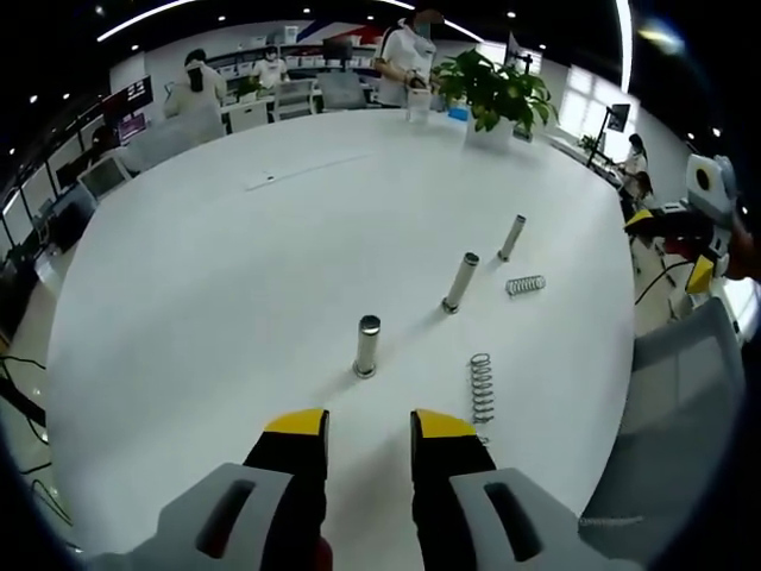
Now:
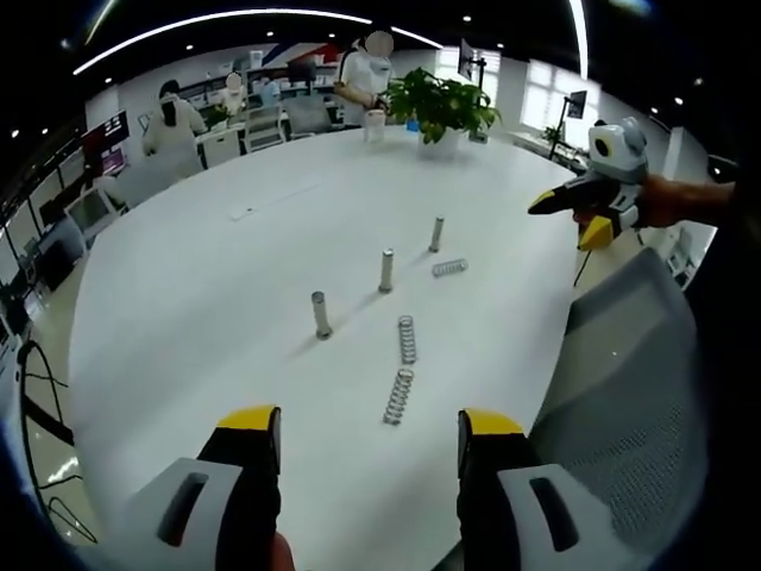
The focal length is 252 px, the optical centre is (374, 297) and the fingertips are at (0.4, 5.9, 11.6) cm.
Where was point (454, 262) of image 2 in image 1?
[530, 278]
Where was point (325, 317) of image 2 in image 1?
[373, 348]
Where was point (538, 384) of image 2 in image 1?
[605, 439]
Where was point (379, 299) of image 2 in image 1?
[442, 319]
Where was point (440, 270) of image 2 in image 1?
[515, 288]
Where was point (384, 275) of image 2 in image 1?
[456, 289]
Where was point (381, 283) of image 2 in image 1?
[446, 298]
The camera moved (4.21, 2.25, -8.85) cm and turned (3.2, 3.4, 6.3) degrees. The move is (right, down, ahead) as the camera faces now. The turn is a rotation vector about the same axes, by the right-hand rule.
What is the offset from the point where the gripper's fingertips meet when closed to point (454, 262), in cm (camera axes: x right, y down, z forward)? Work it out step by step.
Match in image 1: (530, 278)
Lens distortion: too large to triangulate
Depth by eye ≈ 33.4 cm
Right of the camera ≈ 11.1 cm
Down from the camera ≈ -4.8 cm
From the fingertips = (right, down, depth) - fingertips = (11.1, -4.8, 33.4) - (0.4, 5.9, 11.6) = (10.7, -10.7, 21.8) cm
Between the fingers? no
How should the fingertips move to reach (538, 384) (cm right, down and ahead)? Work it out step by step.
Match in image 1: (605, 439)
Lens distortion: too large to triangulate
Depth by eye ≈ 21.8 cm
Right of the camera ≈ 17.6 cm
Down from the camera ≈ 9.5 cm
From the fingertips = (right, down, depth) - fingertips = (17.6, 9.5, 21.8) - (0.4, 5.9, 11.6) = (17.2, 3.6, 10.2) cm
Between the fingers? no
